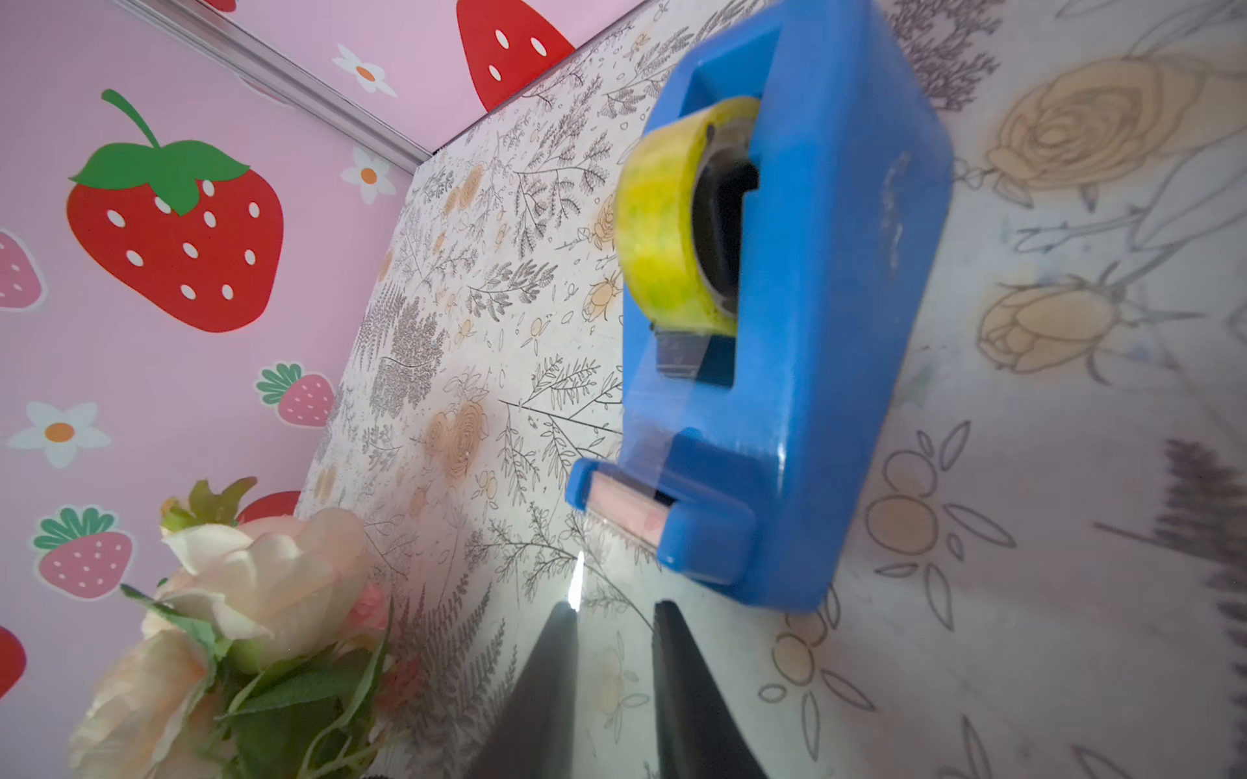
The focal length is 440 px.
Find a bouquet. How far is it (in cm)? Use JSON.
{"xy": [240, 693], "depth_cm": 15.5}
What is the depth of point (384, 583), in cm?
27.2
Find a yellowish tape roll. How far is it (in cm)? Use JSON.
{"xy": [677, 298], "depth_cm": 8.5}
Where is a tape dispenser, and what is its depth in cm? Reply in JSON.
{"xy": [786, 180], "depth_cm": 7.7}
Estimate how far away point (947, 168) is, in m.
0.099
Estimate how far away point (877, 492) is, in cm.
9.6
